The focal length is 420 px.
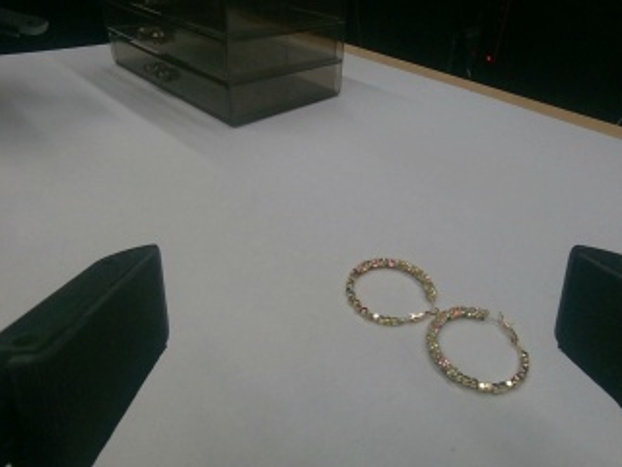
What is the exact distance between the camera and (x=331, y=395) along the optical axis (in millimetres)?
162

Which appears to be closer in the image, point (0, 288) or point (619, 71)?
point (0, 288)

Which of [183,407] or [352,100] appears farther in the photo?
[352,100]

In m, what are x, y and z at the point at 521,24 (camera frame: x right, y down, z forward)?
(0.844, -0.838, 1.672)

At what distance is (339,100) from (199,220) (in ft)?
0.76

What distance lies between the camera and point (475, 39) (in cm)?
182.0

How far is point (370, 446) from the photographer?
0.15 metres

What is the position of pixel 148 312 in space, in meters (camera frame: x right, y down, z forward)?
(-0.031, 0.015, 0.080)

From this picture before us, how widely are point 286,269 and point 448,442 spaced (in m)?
0.11

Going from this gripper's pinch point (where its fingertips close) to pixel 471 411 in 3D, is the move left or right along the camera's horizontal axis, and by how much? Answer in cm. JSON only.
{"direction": "right", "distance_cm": 5.1}

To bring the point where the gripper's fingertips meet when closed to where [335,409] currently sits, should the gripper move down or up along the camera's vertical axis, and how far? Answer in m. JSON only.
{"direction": "down", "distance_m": 0.059}

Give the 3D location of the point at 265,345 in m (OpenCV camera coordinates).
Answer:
(-0.019, 0.048, 0.181)

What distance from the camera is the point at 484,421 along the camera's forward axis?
0.511 feet

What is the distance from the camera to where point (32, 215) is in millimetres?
250

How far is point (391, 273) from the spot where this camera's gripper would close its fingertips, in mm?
113

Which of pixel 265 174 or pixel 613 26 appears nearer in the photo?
pixel 265 174

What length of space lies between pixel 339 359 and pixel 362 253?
2.79 inches

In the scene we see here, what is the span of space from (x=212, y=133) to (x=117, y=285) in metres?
0.30

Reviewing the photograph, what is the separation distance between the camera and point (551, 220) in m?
0.26

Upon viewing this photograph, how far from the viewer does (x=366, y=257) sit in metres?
0.23

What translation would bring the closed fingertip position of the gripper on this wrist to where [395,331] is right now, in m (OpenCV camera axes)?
(0.028, 0.037, 0.076)

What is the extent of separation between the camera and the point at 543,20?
161.6 centimetres

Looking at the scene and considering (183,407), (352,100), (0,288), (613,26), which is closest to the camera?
(183,407)

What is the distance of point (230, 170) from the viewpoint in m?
0.30

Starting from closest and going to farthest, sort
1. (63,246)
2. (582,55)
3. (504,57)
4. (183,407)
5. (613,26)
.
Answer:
(183,407) → (63,246) → (613,26) → (582,55) → (504,57)

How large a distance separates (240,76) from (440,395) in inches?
11.06

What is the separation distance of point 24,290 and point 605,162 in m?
0.40
